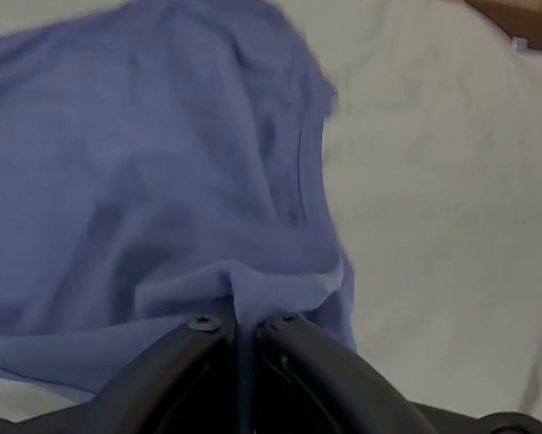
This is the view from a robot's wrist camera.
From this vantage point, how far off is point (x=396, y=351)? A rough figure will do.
9 inches
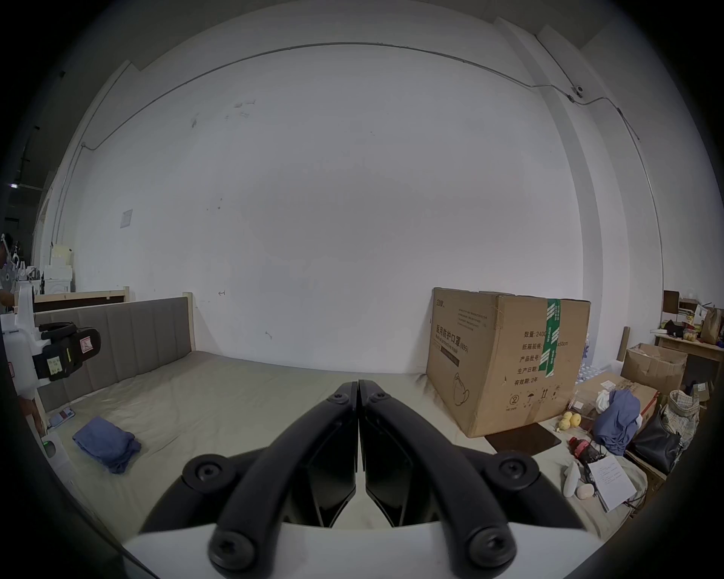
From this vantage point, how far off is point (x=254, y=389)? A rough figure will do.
32 inches
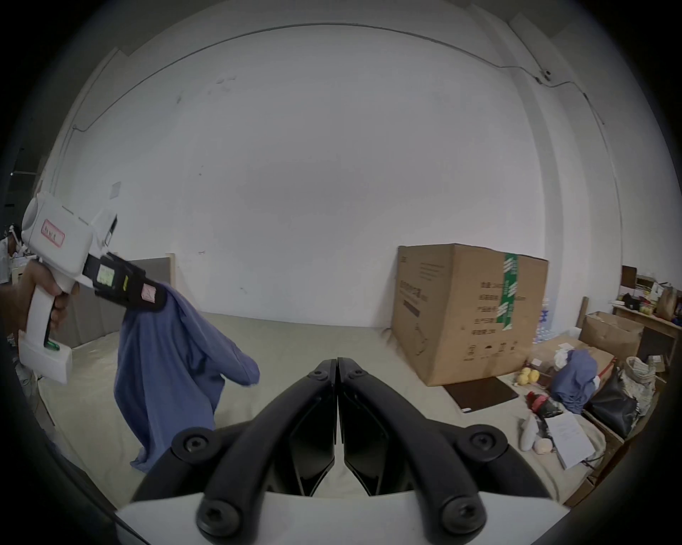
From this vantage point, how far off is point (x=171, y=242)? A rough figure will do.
44 inches
